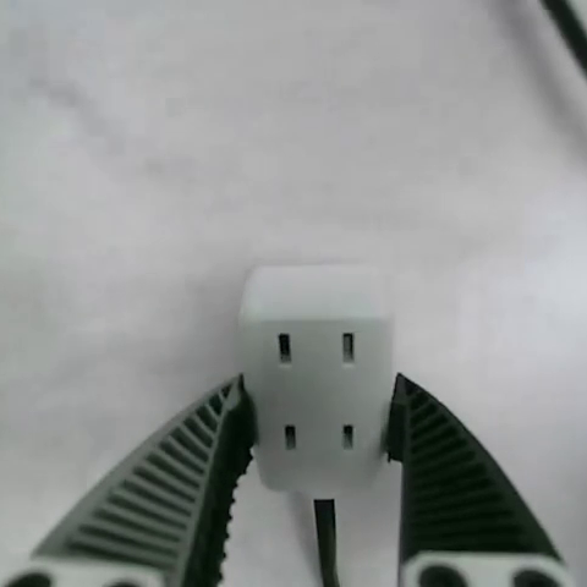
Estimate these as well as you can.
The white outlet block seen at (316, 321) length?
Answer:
About 4.9 centimeters
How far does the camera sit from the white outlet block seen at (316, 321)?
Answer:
About 9.9 centimeters
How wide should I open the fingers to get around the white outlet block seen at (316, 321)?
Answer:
About 2.8 centimeters
